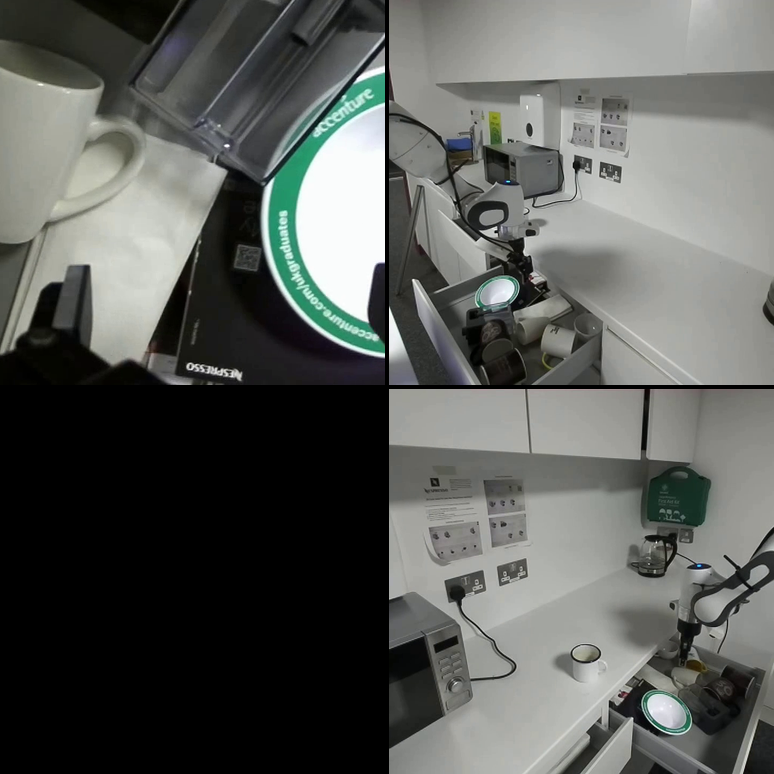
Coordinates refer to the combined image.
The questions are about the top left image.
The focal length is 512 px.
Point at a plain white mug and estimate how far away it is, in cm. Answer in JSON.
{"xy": [27, 147], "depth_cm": 26.2}
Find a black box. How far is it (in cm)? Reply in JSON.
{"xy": [212, 331], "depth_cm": 33.4}
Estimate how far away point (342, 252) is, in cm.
29.2
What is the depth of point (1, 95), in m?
0.25
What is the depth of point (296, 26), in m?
0.23
